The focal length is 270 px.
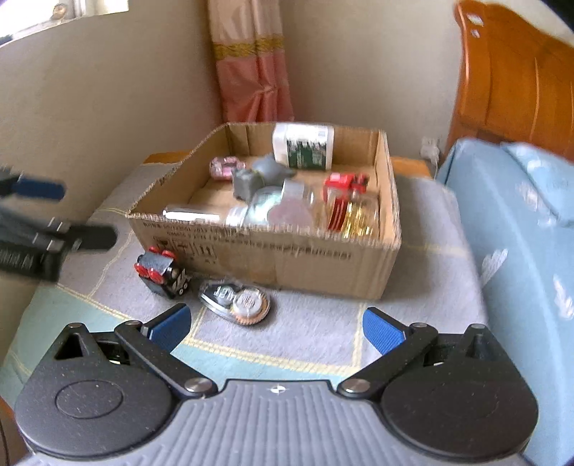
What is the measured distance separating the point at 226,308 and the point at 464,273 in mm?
264

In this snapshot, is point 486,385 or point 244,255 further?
point 244,255

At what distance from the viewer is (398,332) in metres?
0.095

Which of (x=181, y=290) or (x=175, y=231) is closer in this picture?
(x=175, y=231)

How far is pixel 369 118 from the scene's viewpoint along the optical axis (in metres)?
1.039

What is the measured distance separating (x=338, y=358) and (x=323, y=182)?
0.799 feet

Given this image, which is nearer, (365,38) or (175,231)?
(175,231)

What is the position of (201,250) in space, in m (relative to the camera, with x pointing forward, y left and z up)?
(0.241, 0.073, -0.003)

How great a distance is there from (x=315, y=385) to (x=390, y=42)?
1.187 meters

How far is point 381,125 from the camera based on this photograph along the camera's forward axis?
3.429 ft

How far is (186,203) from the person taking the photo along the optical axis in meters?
0.333

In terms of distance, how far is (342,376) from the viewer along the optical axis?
19.6 cm

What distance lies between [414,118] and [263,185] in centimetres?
103.3

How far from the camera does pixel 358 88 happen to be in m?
0.952

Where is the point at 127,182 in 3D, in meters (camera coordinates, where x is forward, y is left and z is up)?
(0.434, 0.286, 0.121)

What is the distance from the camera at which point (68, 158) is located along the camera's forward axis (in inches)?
13.94

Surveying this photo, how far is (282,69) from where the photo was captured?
0.785 metres
